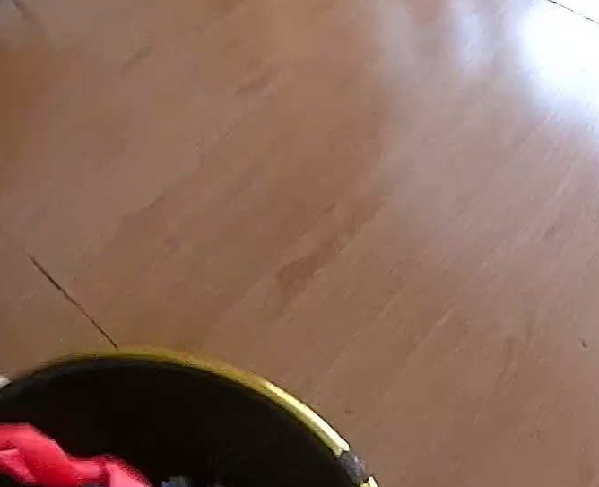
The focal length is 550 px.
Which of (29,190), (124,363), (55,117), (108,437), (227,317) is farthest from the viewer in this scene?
(55,117)

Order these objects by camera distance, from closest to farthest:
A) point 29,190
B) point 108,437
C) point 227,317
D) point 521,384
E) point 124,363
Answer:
point 124,363
point 108,437
point 521,384
point 227,317
point 29,190

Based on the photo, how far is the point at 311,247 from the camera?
0.554 meters

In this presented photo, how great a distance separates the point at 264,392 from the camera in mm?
204

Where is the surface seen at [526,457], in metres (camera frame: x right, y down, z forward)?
(0.207, 0.166, 0.423)

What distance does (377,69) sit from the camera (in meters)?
0.708

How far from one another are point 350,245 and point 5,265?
0.404 m

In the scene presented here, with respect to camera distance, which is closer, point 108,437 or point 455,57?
point 108,437

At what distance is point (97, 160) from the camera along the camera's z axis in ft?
2.215

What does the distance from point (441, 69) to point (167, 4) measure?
1.594 feet

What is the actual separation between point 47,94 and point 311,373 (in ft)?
2.053

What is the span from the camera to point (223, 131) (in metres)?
0.667

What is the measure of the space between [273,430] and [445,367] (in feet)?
0.976

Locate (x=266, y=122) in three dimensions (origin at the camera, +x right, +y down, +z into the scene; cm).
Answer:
(-3.4, -14.8, 66.5)

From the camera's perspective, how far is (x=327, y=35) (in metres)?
0.760

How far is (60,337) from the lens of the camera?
52.6 cm

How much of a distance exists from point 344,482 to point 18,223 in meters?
0.591

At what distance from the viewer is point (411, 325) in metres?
0.498

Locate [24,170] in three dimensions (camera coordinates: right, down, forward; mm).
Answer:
(-370, -114, 694)

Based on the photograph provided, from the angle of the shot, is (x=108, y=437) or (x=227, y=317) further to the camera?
(x=227, y=317)

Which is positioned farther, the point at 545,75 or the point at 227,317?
the point at 545,75

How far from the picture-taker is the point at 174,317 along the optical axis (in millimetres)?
525

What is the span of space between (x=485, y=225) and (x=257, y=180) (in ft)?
0.823
